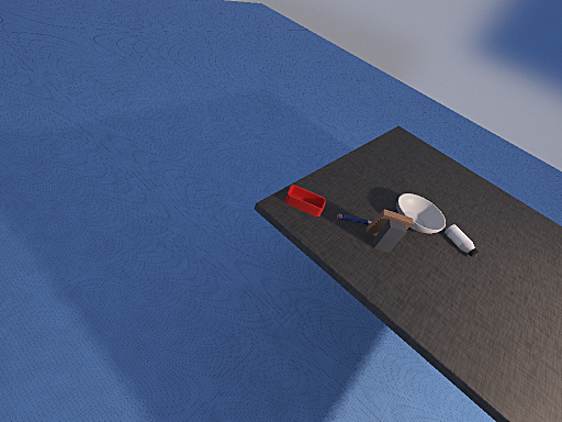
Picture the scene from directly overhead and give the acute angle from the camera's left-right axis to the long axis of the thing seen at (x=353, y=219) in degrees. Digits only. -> 1
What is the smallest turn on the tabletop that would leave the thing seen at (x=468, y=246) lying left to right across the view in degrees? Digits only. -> 64
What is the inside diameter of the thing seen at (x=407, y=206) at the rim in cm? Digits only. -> 16.9
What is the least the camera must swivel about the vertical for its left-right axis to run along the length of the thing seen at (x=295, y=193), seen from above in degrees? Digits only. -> 17
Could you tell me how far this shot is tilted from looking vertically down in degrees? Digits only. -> 48
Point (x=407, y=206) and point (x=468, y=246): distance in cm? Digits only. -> 23.3
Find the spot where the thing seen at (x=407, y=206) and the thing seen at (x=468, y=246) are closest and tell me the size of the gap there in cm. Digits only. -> 2.6
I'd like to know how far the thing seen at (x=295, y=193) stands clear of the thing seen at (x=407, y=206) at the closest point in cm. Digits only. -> 26.6
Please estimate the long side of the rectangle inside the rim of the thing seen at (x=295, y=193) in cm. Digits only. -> 11.2
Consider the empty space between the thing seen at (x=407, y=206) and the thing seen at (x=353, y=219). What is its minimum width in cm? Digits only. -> 10.1
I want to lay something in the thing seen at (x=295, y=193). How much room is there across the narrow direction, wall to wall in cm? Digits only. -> 5.3
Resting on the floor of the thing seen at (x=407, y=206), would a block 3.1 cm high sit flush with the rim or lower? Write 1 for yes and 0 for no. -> 1
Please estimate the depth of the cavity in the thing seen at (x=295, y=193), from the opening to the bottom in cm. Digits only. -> 3.0
